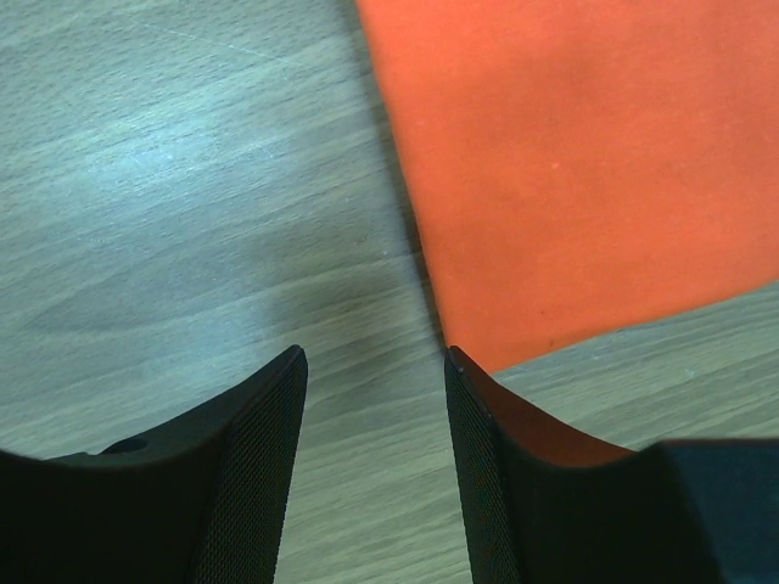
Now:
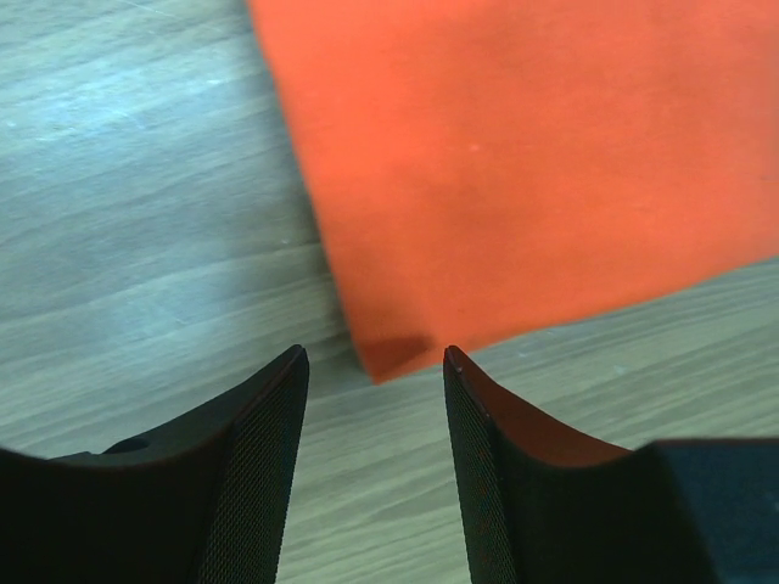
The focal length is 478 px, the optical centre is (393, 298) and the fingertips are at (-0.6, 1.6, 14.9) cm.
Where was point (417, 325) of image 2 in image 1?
[504, 325]
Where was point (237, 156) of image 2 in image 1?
[348, 178]
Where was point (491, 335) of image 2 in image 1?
[569, 336]
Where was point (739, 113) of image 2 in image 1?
out of view
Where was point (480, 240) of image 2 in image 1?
[559, 247]
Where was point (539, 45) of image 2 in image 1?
[611, 76]
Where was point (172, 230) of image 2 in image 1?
[289, 243]
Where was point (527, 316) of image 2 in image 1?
[602, 318]
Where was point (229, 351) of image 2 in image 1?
[329, 353]
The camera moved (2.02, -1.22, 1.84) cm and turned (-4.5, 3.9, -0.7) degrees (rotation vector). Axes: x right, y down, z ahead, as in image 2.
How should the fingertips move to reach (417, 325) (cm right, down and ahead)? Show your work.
In image 1: (504, 325)
Lens distortion: small
Corrected for the turn = (504, 325) rotated by (4.5, -3.9, 0.7) degrees = (470, 288)
Parallax in x = 470 - 417 = 53 px
Pixels from centre = 470 - 393 = 77 px
Depth = (focal length * move right - pixels from centre * move ahead) / parallax = (478 * 2.02 - 77 * 1.84) / 53 = (965.56 - 141.68) / 53 = 823.88 / 53 = 15.5 cm
Right of the camera = (x - centre x) * depth / focal length = (417 - 393) * 15.5 / 478 = 0.8 cm
Down from the camera = (y - centre y) * depth / focal length = (325 - 298) * 15.5 / 478 = 0.9 cm
From the fingertips = (right, down, depth) - fingertips = (0.8, 0.9, 15.5) - (-0.6, 1.6, 14.9) = (1.4, -0.7, 0.6) cm
Between the fingers? maybe
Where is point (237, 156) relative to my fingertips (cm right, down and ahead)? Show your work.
In image 1: (348, 178)
Lens distortion: small
Corrected for the turn = (348, 178) rotated by (4.5, -3.9, 0.7) degrees = (315, 135)
Parallax in x = 315 - 237 = 78 px
Pixels from centre = 315 - 393 = -78 px
Depth = (focal length * move right - pixels from centre * move ahead) / parallax = (478 * 2.02 - (-78) * 1.84) / 78 = (965.56 - (-143.52)) / 78 = 1109.08 / 78 = 14.2 cm
Right of the camera = (x - centre x) * depth / focal length = (237 - 393) * 14.2 / 478 = -4.6 cm
Down from the camera = (y - centre y) * depth / focal length = (156 - 298) * 14.2 / 478 = -4.2 cm
From the fingertips = (right, down, depth) - fingertips = (-4.6, -4.2, 14.2) - (-0.6, 1.6, 14.9) = (-4.0, -5.8, -0.7) cm
Between the fingers? no
